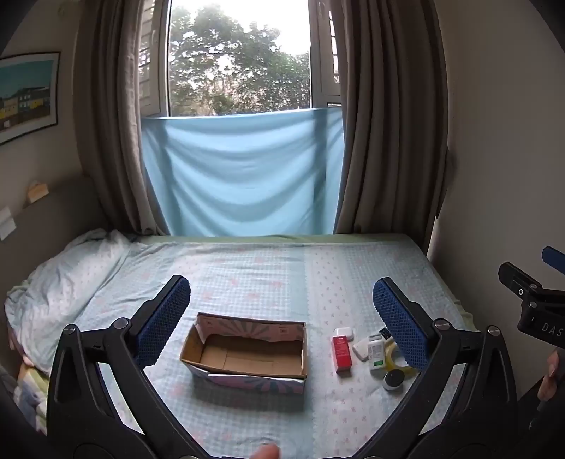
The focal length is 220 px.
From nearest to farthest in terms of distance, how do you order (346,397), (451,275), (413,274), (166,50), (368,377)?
(346,397) → (368,377) → (413,274) → (451,275) → (166,50)

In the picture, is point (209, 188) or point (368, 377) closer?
point (368, 377)

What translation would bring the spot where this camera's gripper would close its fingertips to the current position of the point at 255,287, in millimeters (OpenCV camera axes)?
(-99, 234, 655)

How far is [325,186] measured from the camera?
121.9 cm

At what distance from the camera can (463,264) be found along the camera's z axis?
0.73 m

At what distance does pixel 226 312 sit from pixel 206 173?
2.696ft

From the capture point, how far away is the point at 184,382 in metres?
0.42

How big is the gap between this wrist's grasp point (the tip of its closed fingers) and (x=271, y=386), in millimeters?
469

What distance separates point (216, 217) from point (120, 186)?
24.89 inches

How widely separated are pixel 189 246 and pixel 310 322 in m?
0.70

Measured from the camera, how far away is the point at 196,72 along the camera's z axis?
98.7cm

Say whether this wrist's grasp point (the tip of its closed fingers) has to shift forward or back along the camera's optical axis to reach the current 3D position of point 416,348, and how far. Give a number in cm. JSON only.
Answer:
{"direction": "back", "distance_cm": 6.5}

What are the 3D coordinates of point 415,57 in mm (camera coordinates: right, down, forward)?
(635, -761, 679)

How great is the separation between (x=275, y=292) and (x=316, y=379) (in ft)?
1.20

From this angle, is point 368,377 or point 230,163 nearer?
point 368,377

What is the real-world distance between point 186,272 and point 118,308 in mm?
357

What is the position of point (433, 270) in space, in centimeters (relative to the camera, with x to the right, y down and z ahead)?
(65.9, 23.7, 75.7)

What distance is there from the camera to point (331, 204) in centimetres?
124.0

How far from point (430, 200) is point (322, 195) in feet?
2.04

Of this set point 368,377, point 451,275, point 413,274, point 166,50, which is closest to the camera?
point 368,377

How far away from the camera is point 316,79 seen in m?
0.97

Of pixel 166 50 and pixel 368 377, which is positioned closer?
pixel 368 377

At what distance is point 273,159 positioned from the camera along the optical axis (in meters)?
1.16

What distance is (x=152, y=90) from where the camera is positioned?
0.99 m

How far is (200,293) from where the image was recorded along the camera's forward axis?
0.75 metres

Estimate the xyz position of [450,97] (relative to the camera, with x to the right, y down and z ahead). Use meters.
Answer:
(0.822, -0.577, 0.699)

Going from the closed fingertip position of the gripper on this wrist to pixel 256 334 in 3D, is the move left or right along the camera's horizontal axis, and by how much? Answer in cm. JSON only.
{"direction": "left", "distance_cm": 7.4}
